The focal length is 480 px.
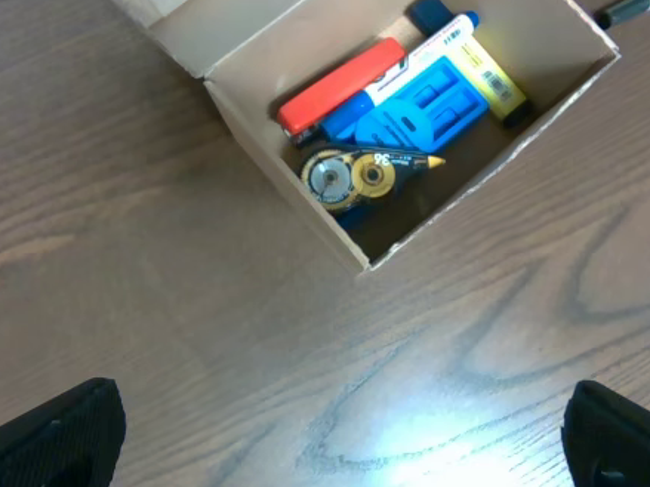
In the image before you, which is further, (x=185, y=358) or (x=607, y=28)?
(x=607, y=28)

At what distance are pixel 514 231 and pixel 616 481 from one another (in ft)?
0.94

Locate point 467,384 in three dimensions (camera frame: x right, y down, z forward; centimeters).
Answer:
(10.0, 9.9, 33.5)

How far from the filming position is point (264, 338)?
1.113 ft

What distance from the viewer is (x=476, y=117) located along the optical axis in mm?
339

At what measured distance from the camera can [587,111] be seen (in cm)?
36.1

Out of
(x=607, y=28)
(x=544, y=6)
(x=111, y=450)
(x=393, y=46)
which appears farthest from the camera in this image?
(x=607, y=28)

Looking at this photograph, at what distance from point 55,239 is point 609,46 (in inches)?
14.93

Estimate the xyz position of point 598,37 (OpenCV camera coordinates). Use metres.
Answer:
(0.155, -0.117, 0.264)

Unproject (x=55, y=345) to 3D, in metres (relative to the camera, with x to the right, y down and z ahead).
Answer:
(-0.187, 0.071, 0.339)

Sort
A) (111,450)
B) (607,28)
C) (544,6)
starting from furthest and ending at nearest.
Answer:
(607,28), (544,6), (111,450)

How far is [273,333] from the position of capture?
1.114 feet

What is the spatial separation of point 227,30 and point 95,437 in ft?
0.82

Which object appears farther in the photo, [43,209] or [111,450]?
[43,209]

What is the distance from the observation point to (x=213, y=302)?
1.124 ft

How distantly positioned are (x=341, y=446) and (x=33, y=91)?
0.34 m

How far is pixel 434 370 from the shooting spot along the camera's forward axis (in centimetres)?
33.6

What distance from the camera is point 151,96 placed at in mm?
362

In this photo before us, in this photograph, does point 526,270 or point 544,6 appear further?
point 526,270

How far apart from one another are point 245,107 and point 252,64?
39 millimetres

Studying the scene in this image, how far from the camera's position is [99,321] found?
0.34m

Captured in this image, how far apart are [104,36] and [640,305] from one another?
0.45m

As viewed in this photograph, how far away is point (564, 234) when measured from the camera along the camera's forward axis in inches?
13.74
